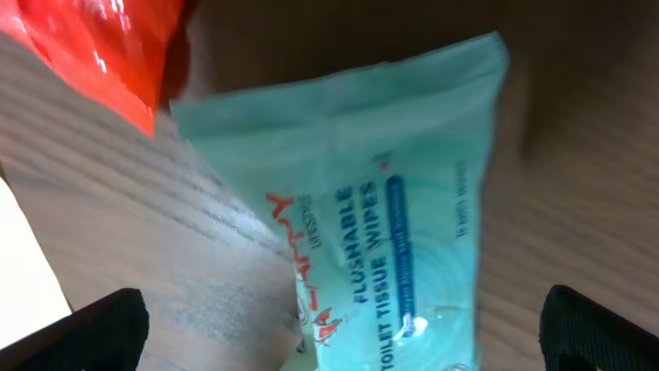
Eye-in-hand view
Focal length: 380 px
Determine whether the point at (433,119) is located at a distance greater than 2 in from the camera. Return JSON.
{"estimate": true}
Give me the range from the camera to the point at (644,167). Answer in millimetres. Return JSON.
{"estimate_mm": 124}
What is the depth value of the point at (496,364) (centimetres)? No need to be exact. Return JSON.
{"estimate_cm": 16}
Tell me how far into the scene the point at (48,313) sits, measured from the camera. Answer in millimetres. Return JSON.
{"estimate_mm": 158}
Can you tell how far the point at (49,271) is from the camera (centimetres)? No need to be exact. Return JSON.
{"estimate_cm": 15}
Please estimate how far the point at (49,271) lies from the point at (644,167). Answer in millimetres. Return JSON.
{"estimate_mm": 221}
